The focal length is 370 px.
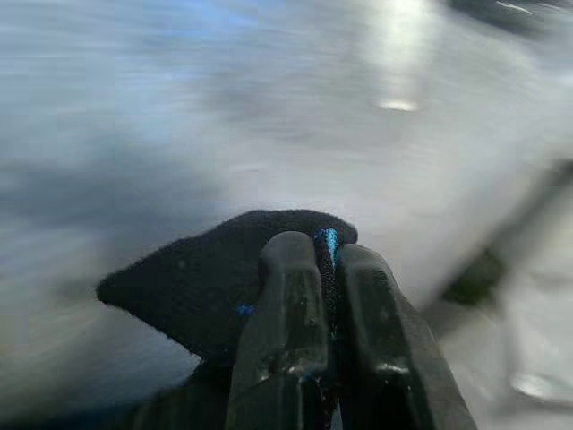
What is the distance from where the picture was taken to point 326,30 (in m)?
0.154

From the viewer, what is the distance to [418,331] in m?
0.065

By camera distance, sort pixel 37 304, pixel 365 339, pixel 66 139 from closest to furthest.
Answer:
pixel 365 339
pixel 66 139
pixel 37 304

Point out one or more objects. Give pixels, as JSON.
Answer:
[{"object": "black garment", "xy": [216, 279]}]

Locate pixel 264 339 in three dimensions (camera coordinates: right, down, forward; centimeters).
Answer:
(-0.4, 2.1, 6.2)

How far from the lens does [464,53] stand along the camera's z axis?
8.44 inches

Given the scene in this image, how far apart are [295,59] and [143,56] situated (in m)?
0.060

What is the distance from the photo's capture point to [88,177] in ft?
0.437

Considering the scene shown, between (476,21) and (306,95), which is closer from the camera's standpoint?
(306,95)

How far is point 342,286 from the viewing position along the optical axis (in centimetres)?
7.6

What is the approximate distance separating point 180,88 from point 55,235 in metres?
0.073

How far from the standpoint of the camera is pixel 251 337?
2.54 inches

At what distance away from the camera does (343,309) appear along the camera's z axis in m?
0.072

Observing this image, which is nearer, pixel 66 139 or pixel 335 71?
pixel 66 139

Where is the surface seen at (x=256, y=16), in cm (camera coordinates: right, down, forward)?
(-1.2, -7.2, 13.2)

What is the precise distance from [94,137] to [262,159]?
0.225ft

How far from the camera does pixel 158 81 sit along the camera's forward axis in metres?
0.129
